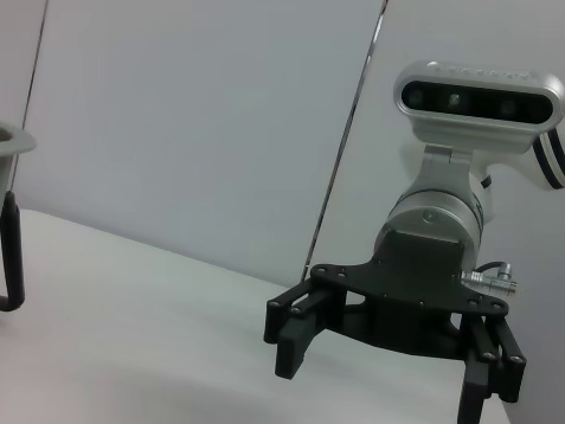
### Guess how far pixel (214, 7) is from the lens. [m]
0.825 m

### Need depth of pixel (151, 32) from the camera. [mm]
837 mm

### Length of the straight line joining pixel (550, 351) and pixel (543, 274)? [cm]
9.2 cm

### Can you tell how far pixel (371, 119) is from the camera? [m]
0.825 m

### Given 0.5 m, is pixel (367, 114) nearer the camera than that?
no

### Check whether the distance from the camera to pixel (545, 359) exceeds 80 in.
no

